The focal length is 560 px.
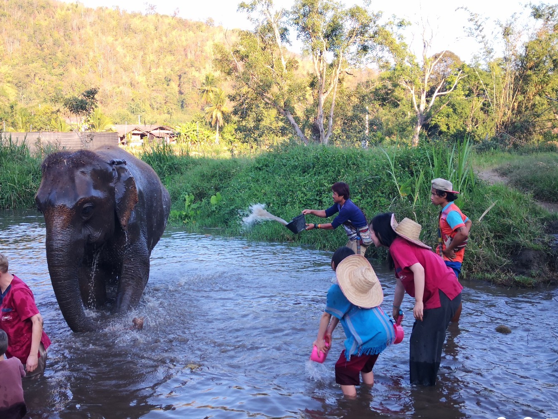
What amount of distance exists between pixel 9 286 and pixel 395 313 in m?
3.22

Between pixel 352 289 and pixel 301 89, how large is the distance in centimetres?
2998

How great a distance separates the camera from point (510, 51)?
34141mm

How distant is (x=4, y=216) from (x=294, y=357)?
15422 mm

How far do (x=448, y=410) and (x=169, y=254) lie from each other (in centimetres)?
759

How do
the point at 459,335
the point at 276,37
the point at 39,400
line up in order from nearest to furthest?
the point at 39,400 → the point at 459,335 → the point at 276,37

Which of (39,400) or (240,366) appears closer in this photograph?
(39,400)

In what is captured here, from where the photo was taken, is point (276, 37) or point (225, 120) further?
point (225, 120)

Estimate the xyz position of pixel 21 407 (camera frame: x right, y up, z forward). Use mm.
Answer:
(-1866, -1435, 3861)

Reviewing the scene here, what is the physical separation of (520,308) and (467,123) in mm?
29184

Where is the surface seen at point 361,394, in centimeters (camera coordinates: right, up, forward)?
(69, -155, 471)

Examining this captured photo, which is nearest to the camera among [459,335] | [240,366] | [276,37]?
[240,366]

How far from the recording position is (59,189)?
513 cm

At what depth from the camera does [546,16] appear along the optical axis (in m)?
33.3

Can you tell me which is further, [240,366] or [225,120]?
[225,120]

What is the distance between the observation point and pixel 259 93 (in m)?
33.6

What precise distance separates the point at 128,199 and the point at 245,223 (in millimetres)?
8772

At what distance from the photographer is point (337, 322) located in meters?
4.58

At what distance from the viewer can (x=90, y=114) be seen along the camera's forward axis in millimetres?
56502

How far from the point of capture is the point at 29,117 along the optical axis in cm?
6581

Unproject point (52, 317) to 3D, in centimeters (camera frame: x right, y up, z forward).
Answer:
(-284, -135, 672)

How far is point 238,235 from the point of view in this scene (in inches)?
552

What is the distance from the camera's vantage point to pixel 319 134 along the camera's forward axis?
35064 mm
